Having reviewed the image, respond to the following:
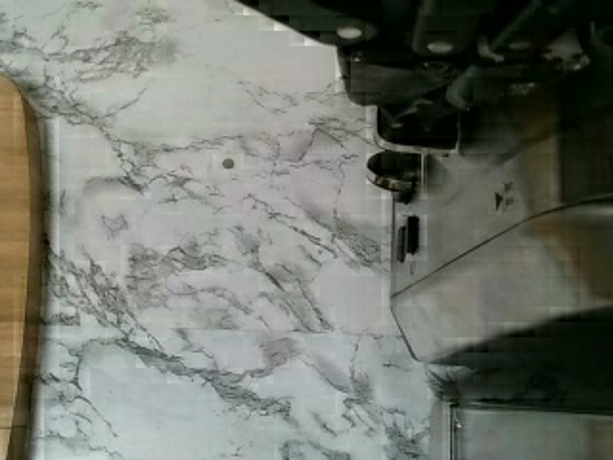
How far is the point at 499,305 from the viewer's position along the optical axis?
175 millimetres

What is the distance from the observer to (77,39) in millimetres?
318

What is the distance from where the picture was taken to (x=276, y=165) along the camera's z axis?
0.31 metres

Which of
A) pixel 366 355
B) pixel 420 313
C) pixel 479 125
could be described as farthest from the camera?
pixel 366 355

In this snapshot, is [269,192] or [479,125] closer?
[479,125]

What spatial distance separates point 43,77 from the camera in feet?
1.02

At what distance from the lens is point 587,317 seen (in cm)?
14.8

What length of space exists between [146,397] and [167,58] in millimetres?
177

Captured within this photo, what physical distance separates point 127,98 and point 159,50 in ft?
0.11

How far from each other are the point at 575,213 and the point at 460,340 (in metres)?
0.08

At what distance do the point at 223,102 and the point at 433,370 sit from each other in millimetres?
176

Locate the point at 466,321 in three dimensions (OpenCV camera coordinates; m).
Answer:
(0.053, 0.030, 0.197)

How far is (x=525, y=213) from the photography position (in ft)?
0.50

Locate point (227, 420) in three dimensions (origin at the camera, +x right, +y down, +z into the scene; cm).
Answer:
(-3.7, 8.8, 27.5)

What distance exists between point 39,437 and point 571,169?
0.801 ft

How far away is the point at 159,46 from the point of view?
0.32 metres

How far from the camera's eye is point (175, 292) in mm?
288

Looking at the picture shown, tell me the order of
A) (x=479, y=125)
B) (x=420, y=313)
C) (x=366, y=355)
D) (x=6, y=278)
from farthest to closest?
(x=366, y=355), (x=6, y=278), (x=420, y=313), (x=479, y=125)

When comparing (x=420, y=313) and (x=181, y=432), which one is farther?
(x=181, y=432)

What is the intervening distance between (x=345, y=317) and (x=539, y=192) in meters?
0.16

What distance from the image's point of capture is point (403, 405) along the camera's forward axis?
0.28 m

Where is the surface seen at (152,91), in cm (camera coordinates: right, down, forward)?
(-8.2, -7.4, 31.4)

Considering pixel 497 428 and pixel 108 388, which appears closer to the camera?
pixel 497 428
